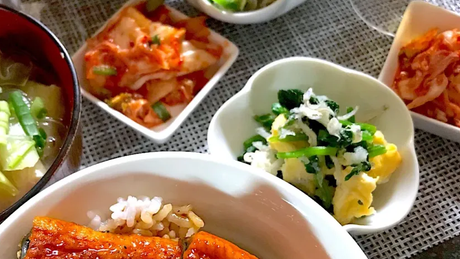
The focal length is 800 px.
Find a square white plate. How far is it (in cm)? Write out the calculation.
Location: (178, 111)
Edge pixels: (84, 96), (233, 62)
Size in pixels = sqrt((233 - 84)^2 + (96 - 62)^2) = 153 px
Actual size ≈ 9.3 cm
Distance from the camera = focal length * actual size / size in pixels = 800 * 9.3 / 153 = 48.6 cm
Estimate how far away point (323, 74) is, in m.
0.475
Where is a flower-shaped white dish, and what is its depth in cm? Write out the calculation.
Location: (345, 95)
Edge pixels: (243, 86), (418, 167)
Size in pixels = sqrt((418 - 243)^2 + (167 - 86)^2) = 193 px
Actual size ≈ 11.2 cm
Distance from the camera = focal length * actual size / size in pixels = 800 * 11.2 / 193 = 46.4 cm
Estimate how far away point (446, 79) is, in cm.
47.4
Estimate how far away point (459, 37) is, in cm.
48.6
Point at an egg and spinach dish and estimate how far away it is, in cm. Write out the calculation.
Location: (322, 152)
Edge pixels: (255, 116), (382, 182)
Size in pixels = sqrt((382 - 255)^2 + (182 - 116)^2) = 143 px
Actual size ≈ 8.0 cm
Distance from the camera = focal length * actual size / size in pixels = 800 * 8.0 / 143 = 44.8 cm
